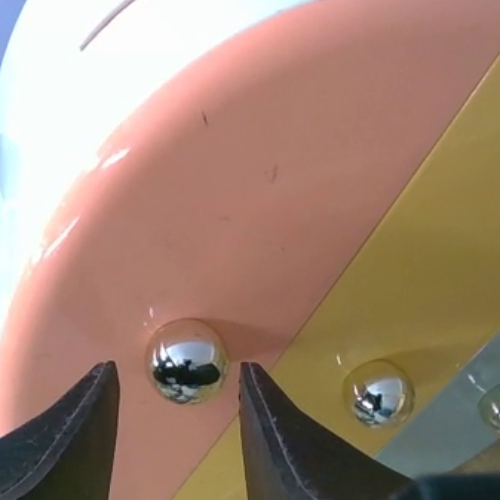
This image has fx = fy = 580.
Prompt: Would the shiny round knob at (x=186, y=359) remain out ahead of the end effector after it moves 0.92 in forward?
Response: no

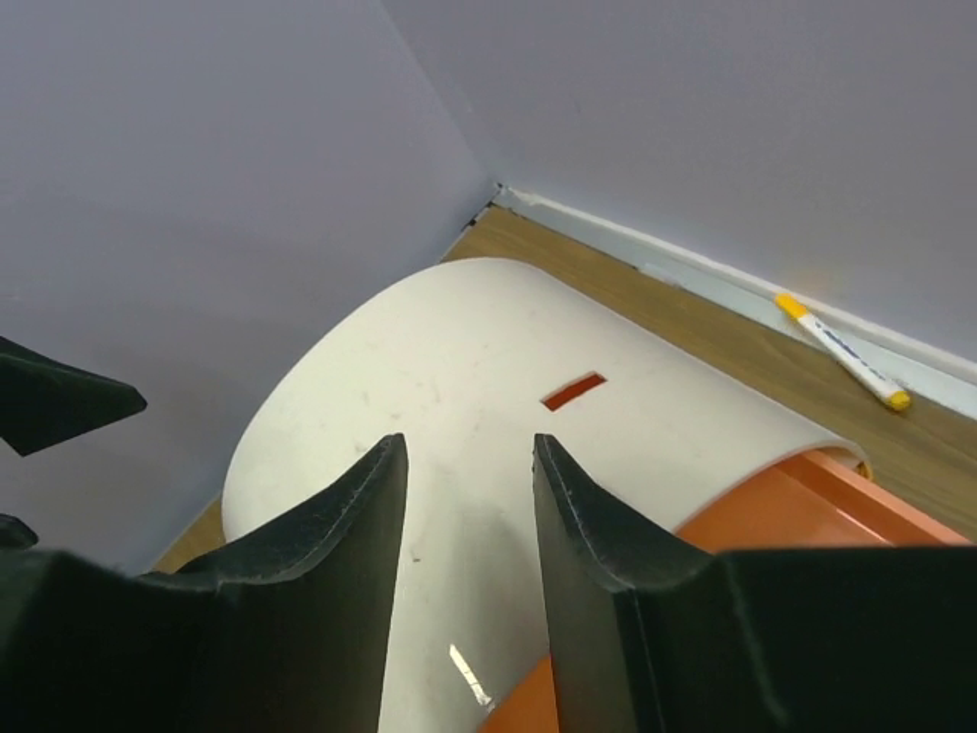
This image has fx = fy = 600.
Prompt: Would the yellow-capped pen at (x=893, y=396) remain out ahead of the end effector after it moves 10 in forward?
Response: no

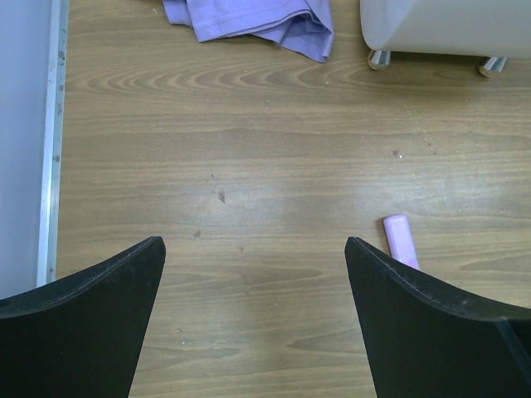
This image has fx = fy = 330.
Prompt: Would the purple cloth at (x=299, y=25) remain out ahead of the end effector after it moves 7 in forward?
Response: yes

